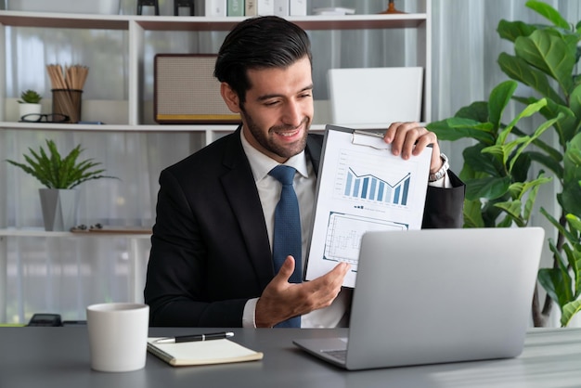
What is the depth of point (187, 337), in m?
1.227
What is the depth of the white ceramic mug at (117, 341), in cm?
105.3
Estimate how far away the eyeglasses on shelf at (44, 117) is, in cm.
324.6
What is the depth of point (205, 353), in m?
1.146
